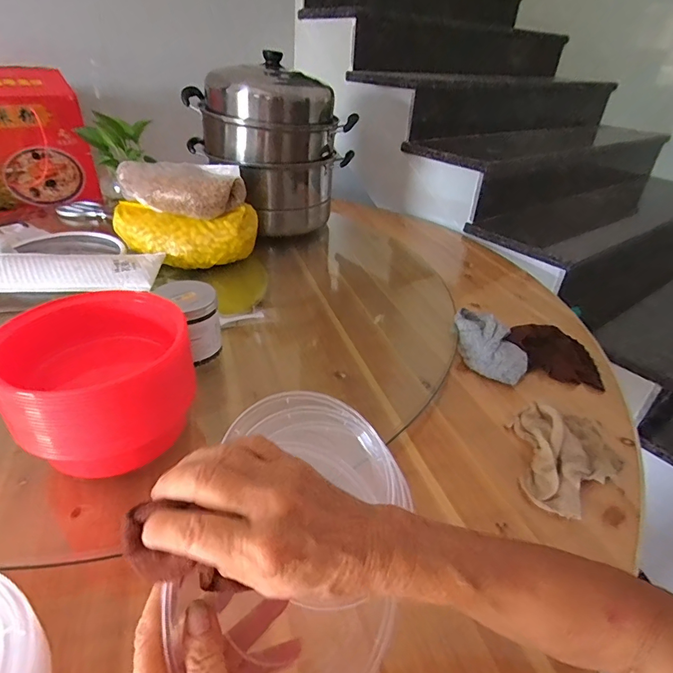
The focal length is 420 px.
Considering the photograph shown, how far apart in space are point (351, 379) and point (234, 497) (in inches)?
15.21

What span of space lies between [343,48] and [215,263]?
2.931 ft

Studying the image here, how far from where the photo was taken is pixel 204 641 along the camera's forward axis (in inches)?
9.28

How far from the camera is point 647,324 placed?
1189 millimetres

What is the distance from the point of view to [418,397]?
57.8 centimetres

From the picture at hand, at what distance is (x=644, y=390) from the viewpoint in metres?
0.920

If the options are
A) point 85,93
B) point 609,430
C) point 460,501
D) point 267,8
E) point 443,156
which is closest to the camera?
point 460,501

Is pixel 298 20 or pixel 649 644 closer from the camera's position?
pixel 649 644

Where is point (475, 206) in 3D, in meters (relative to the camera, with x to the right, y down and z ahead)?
(0.360, -0.335, 1.091)

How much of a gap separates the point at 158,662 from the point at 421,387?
1.454 ft

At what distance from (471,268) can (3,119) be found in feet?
3.652

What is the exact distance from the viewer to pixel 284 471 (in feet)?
0.825

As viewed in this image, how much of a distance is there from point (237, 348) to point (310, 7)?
49.04 inches

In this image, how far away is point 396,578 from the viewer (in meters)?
0.238

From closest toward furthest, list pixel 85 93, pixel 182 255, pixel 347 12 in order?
pixel 182 255 → pixel 347 12 → pixel 85 93

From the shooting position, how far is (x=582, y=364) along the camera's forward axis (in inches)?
25.13

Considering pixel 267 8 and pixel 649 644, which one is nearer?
pixel 649 644

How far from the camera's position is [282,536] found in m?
0.219

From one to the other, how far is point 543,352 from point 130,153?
0.932m

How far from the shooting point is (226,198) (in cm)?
74.3

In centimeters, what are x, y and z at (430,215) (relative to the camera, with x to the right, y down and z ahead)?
(27.8, -36.0, 125.5)

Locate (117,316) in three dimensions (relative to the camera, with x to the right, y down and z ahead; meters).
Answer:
(-0.225, -0.021, 0.434)

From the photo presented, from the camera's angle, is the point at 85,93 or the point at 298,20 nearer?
the point at 298,20
